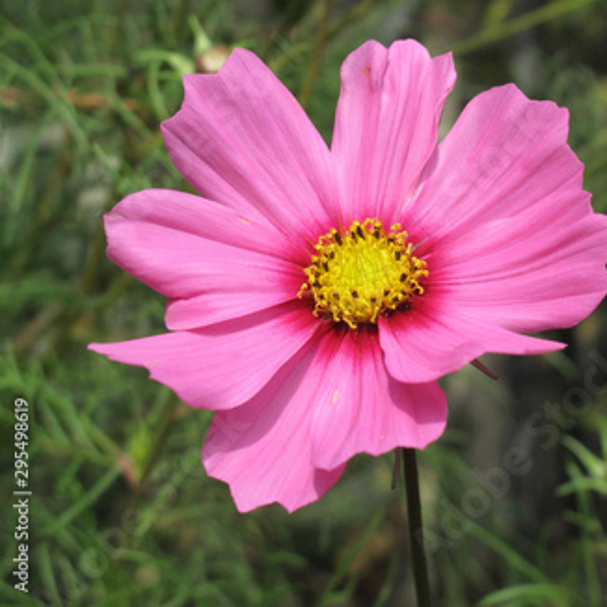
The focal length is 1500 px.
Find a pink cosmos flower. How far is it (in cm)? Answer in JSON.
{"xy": [350, 261], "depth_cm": 20.1}
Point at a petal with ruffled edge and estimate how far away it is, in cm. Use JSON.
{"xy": [512, 218], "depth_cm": 19.0}
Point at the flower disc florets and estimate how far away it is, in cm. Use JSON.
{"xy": [362, 274], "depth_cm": 20.1}
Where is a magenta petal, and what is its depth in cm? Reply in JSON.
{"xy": [321, 419], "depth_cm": 17.9}
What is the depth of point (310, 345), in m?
0.195
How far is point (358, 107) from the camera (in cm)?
19.6
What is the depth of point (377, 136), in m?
0.196
